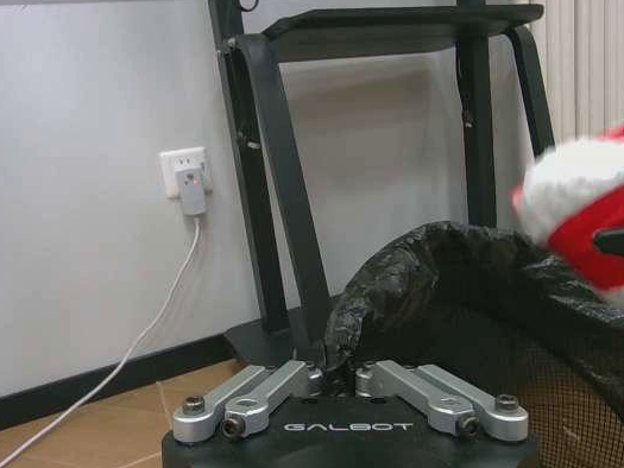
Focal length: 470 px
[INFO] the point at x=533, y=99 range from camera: 862 mm
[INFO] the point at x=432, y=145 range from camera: 1095 mm
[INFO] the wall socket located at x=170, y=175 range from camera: 862 mm
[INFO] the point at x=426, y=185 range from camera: 1105 mm
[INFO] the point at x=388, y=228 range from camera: 1081 mm
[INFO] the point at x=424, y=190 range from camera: 1106 mm
